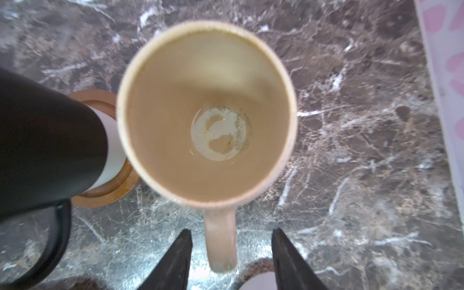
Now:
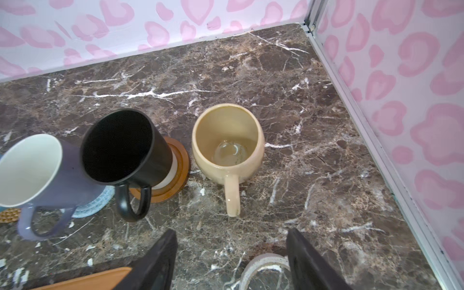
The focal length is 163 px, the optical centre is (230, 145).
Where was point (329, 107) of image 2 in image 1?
[396, 42]
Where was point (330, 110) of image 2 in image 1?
[397, 48]
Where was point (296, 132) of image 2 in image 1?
[334, 88]
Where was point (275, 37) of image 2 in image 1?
out of view
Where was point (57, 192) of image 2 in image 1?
out of view
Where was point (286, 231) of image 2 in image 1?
[297, 244]
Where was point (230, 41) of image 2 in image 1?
out of view
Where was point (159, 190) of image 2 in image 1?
[101, 187]
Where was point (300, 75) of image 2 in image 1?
out of view
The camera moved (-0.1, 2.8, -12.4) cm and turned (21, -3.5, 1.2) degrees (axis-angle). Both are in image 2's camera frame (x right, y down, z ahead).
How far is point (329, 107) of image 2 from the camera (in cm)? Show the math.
In image 1: (396, 42)
Lens distortion: small, but non-square pixels can throw off triangulation
Depth by eye ≈ 31.7 cm
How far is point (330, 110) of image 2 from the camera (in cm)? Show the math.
In image 1: (397, 48)
Lens distortion: small, but non-square pixels can throw off triangulation
Depth by eye ≈ 31.4 cm
